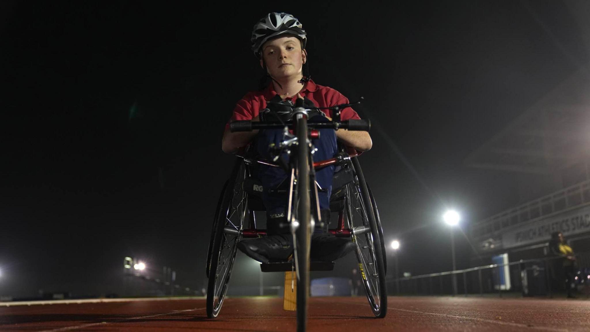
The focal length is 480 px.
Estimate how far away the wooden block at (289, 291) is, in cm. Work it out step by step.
Endpoints: (290, 271), (289, 310)
Physical size ≈ 37.9 cm
Apparent size = √((290 - 289)² + (310 - 271)²) = 39 px
Distance from the camera = focal length × physical size / apparent size = 480 × 37.9 / 39 = 466.5 cm
